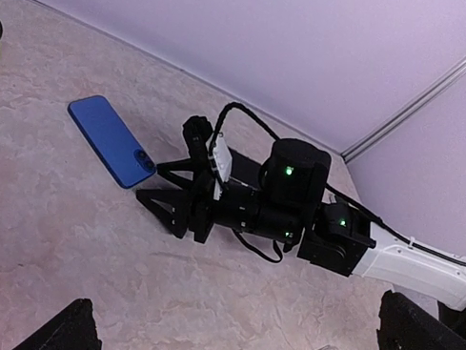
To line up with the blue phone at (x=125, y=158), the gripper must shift left.
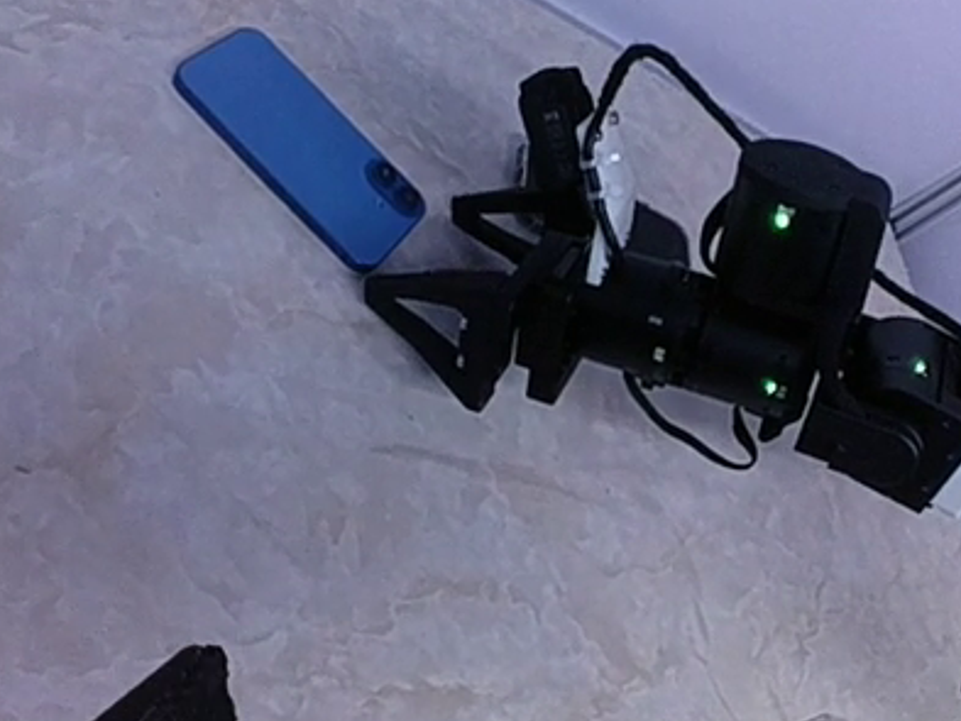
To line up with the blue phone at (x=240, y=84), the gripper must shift left.
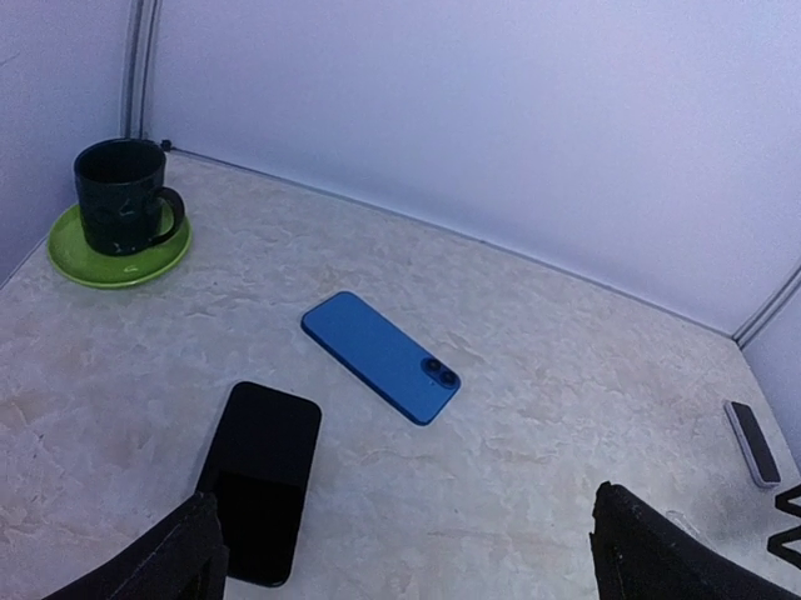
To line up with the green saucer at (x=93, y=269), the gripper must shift left.
